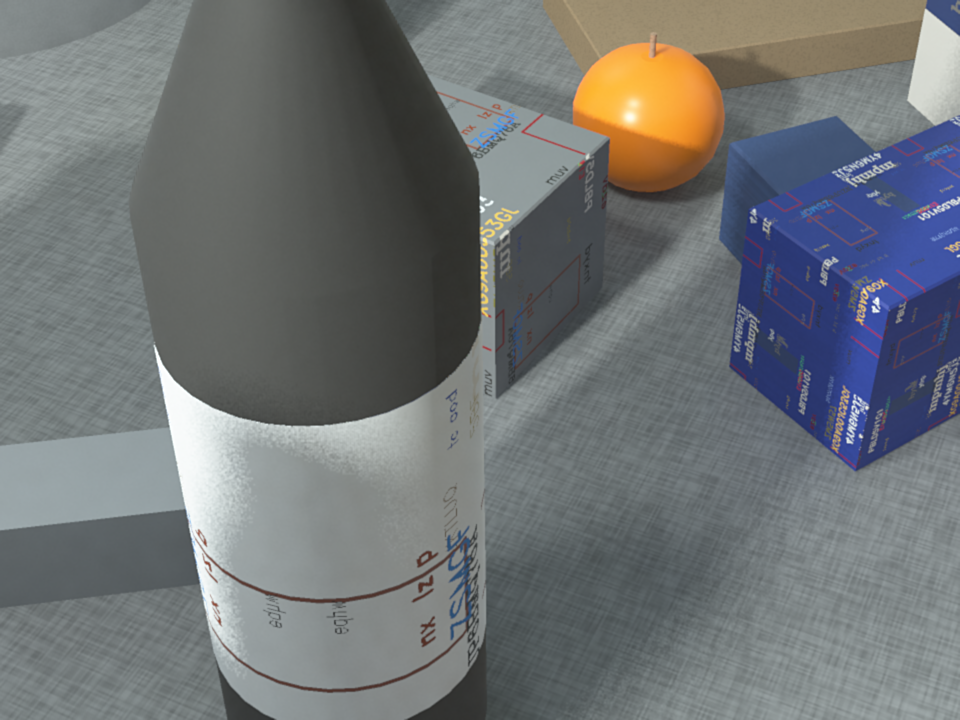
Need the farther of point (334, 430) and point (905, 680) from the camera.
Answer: point (905, 680)
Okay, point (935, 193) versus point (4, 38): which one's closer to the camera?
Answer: point (935, 193)
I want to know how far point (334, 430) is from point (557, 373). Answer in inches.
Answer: 9.6
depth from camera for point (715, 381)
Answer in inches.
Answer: 22.6
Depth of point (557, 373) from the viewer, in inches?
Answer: 22.7
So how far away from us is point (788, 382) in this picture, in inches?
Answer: 21.6
